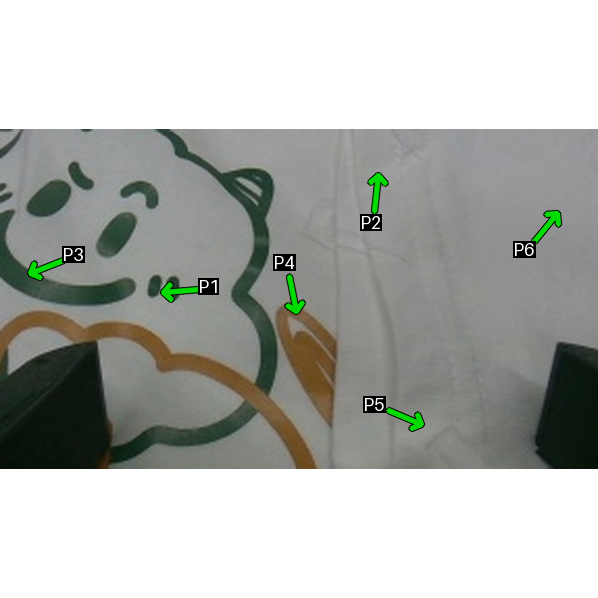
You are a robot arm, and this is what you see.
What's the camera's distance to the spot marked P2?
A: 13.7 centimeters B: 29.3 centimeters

A

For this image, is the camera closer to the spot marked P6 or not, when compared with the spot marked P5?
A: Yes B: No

B

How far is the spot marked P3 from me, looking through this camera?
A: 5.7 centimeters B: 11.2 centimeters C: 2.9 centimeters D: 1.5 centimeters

B

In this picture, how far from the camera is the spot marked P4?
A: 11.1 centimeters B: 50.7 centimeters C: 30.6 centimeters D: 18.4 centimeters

A

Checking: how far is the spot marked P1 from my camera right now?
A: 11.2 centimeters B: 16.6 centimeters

A

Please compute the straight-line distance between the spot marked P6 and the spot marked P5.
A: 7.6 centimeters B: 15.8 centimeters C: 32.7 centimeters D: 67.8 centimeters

A

